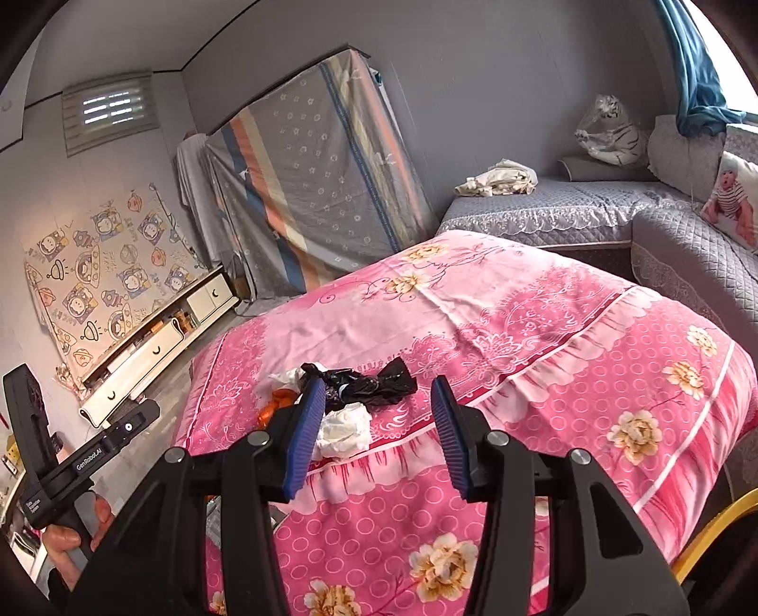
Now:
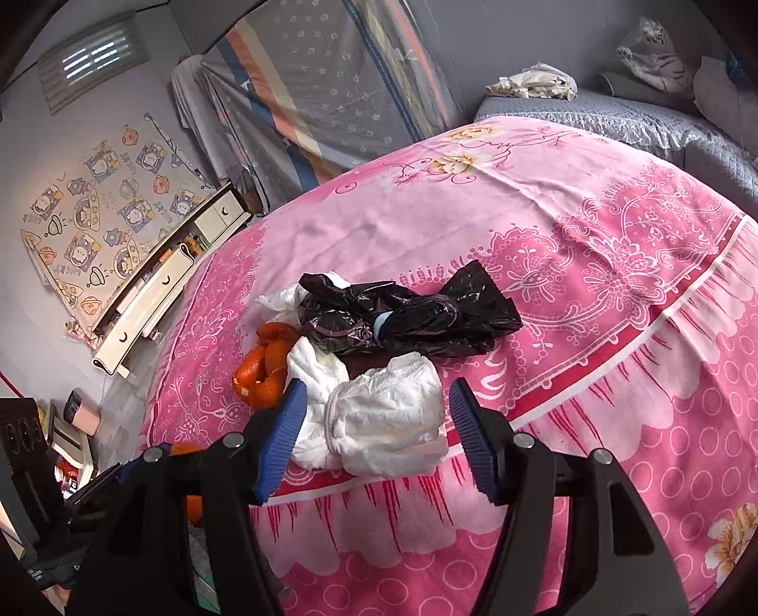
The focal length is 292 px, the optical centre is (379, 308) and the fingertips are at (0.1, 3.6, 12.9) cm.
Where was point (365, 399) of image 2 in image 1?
[332, 420]
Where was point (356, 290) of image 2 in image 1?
[330, 373]
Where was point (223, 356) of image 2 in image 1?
[243, 410]
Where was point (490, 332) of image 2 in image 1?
[394, 392]
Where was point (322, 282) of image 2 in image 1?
[312, 368]
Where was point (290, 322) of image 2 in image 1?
[293, 389]
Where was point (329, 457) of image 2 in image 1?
[314, 450]
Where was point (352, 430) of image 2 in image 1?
[325, 435]
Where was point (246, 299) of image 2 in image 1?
[256, 376]
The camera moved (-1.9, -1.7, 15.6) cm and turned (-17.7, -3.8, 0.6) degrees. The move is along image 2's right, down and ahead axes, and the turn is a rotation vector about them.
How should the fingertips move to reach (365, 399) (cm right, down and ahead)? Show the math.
Same point in image 1: (332, 420)
Lens distortion: too large to triangulate
Depth ≈ 12.0 cm
Right of the camera ≈ -0.6 cm
Down from the camera ≈ 3.9 cm
Offset = (right, down, depth) − fingertips = (-0.6, 3.9, 12.0) − (0.1, 3.6, 12.9) = (-0.7, 0.3, -0.9) cm
Would closing now pinch that exact spot? yes
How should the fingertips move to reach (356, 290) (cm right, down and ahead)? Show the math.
Same point in image 1: (330, 373)
Lens distortion: small
With the camera's turn undone = (330, 373) rotated by (17.7, 3.8, -0.6) degrees = (351, 282)
Disparity in y = 282 − 290 = -8 px, too small to triangulate
Depth ≈ 17.1 cm
Right of the camera = (x − centre x) × depth / focal length = (356 − 379) × 17.1 / 292 = -1.3 cm
Down from the camera = (y − centre y) × depth / focal length = (290 − 308) × 17.1 / 292 = -1.1 cm
Offset = (right, down, depth) − fingertips = (-1.3, -1.1, 17.1) − (0.1, 3.6, 12.9) = (-1.4, -4.7, 4.2) cm
Would closing now pinch that exact spot? no
